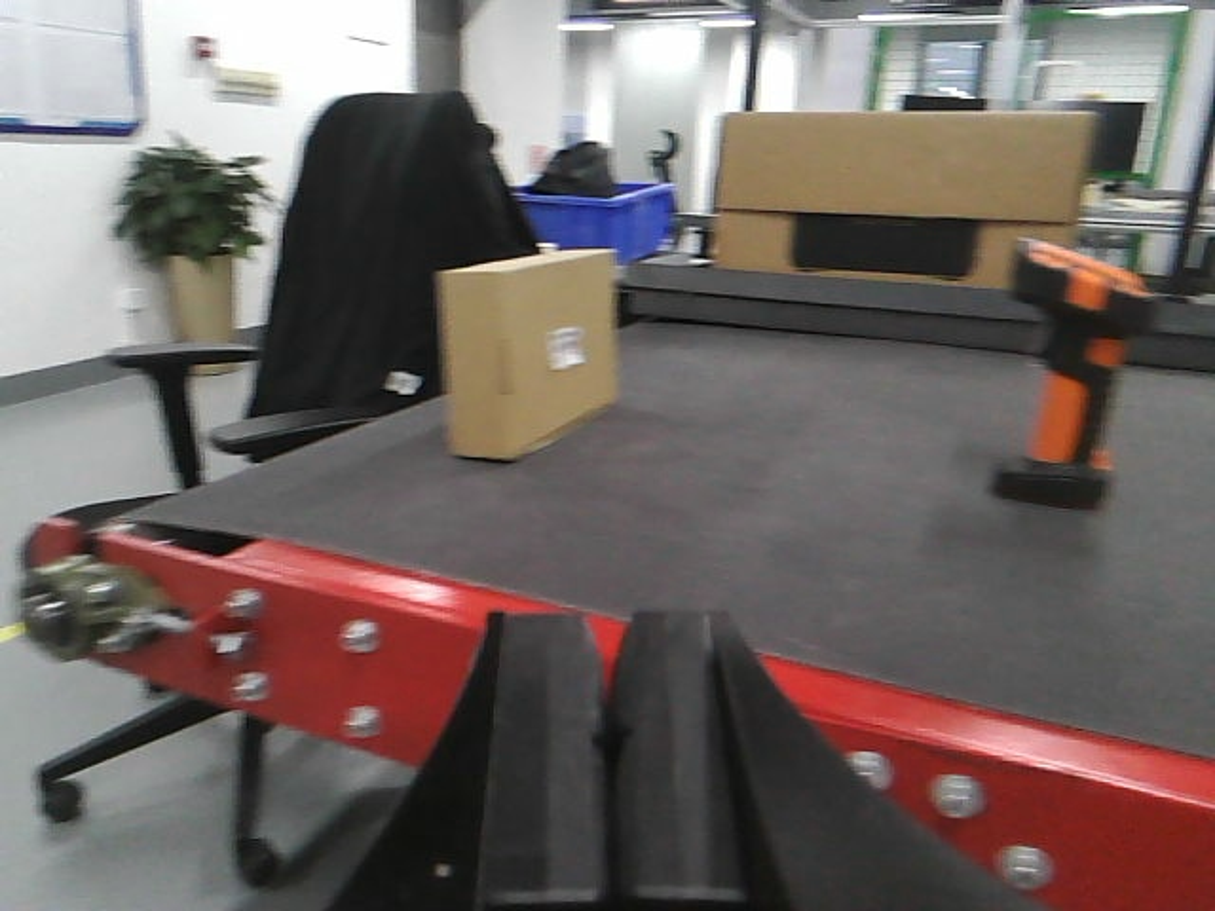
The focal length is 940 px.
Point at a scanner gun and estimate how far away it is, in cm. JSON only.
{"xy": [1067, 372], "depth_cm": 67.9}
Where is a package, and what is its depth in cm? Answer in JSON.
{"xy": [528, 353], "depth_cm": 78.0}
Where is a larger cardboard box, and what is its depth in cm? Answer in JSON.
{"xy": [902, 190], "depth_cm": 132.5}
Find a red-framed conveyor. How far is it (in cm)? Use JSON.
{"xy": [593, 541], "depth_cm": 60.5}
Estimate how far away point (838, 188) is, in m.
1.364
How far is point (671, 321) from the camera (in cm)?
137.7
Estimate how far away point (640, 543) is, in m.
0.603
